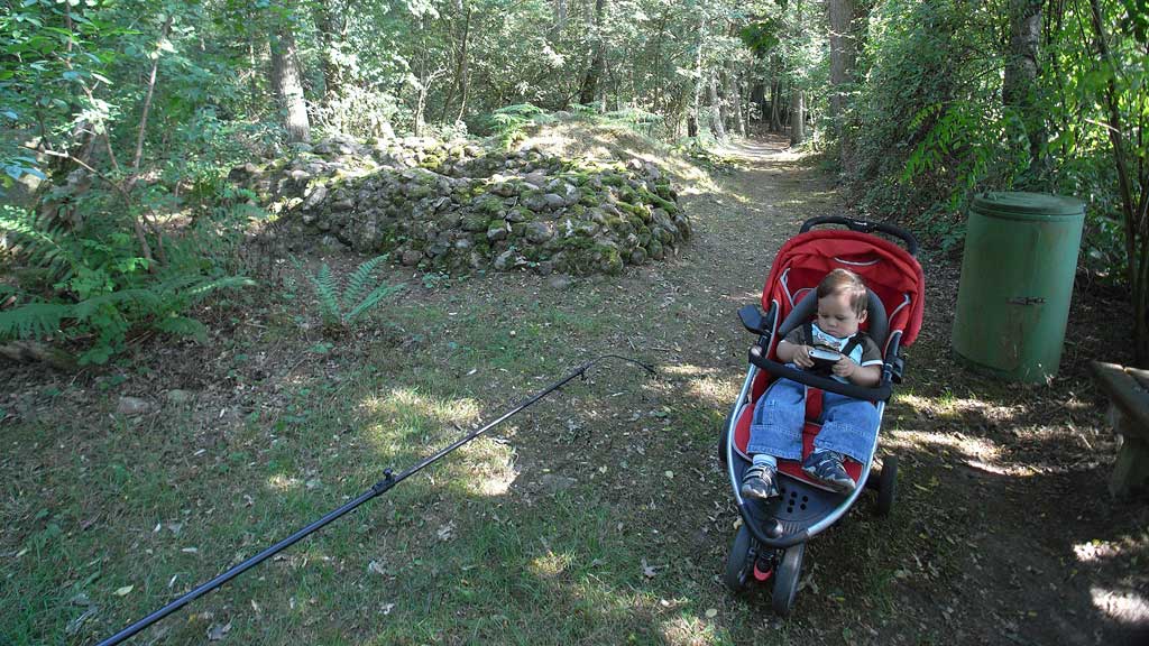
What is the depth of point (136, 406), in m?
4.137
